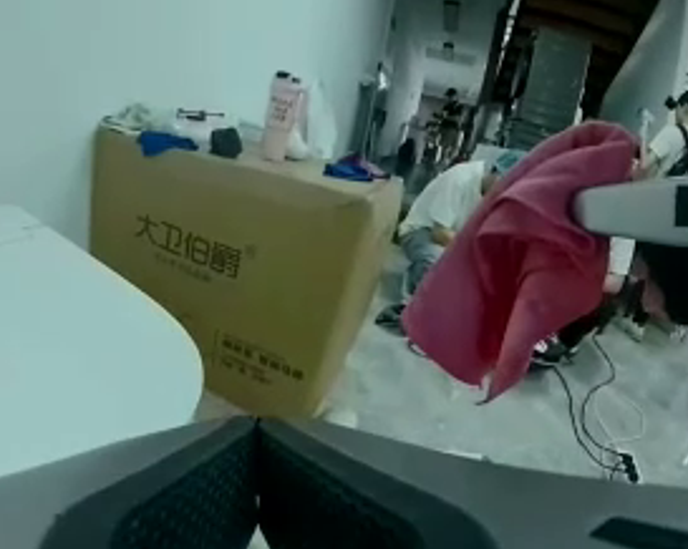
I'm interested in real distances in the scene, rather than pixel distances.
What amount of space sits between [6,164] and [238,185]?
22.96 inches

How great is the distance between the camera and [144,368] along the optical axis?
1.315 feet

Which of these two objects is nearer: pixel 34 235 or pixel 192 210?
pixel 34 235

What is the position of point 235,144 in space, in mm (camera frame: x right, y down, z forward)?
(-288, -354, 962)

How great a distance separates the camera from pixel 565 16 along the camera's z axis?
10.718 ft

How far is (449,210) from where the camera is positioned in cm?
172.8

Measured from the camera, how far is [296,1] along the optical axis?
171.8 centimetres

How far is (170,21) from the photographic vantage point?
987 millimetres

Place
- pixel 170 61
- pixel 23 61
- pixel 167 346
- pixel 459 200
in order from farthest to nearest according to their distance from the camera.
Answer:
1. pixel 459 200
2. pixel 170 61
3. pixel 23 61
4. pixel 167 346

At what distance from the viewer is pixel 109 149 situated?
0.881 metres

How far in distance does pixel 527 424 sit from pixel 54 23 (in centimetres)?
188.0

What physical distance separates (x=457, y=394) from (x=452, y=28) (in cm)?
439.0

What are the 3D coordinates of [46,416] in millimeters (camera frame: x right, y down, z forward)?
(-278, 148, 289)

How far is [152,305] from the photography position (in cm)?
51.3

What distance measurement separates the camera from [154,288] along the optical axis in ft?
3.170

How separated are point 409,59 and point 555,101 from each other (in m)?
1.986

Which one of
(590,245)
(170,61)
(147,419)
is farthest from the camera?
(170,61)

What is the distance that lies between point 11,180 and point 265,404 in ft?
2.894

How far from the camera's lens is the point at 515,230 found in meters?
0.225

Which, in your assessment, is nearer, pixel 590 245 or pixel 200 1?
pixel 590 245

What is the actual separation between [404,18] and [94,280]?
4834 mm

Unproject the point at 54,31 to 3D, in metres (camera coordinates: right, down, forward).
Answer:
(-0.678, -0.590, 0.634)
